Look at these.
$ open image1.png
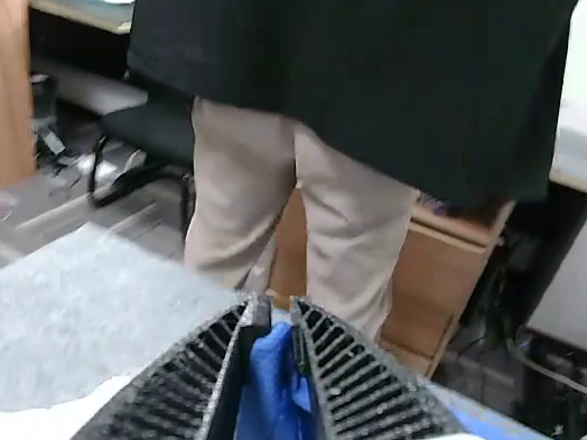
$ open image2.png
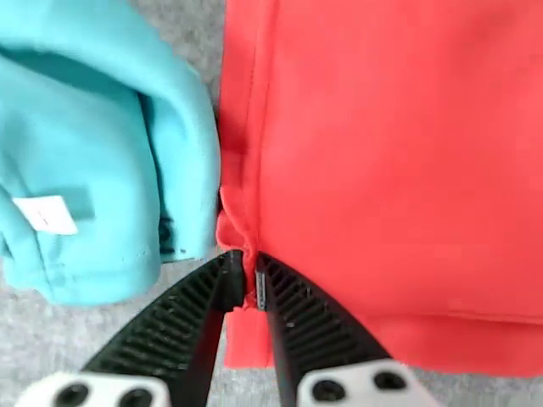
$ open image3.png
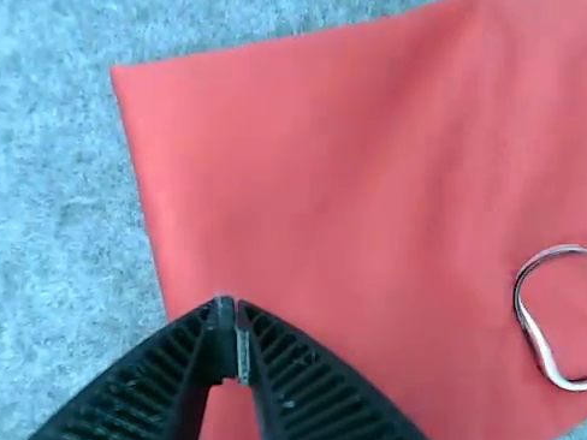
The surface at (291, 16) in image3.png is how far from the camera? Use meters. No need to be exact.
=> ~0.2 meters
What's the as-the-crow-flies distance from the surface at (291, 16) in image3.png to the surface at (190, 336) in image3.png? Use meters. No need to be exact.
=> ~0.1 meters
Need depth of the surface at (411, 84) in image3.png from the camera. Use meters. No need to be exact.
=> ~0.2 meters
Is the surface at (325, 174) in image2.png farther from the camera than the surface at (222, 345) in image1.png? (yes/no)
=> yes
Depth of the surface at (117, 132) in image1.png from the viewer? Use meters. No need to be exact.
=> ~1.5 meters
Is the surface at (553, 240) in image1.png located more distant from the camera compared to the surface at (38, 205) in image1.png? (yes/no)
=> no
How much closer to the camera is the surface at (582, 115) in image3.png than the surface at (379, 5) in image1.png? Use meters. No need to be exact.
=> 0.3 meters
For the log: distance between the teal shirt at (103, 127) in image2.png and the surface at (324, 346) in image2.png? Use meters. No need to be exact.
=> ~0.1 meters
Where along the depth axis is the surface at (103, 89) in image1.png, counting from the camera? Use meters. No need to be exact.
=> ~2.2 meters
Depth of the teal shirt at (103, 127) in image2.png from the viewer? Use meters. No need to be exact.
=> ~0.1 meters
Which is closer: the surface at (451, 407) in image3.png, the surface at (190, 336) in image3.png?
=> the surface at (190, 336) in image3.png
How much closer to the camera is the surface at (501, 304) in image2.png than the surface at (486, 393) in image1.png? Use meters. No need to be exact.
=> 1.2 meters
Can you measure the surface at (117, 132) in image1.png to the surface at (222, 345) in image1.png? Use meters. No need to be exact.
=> ~1.5 meters
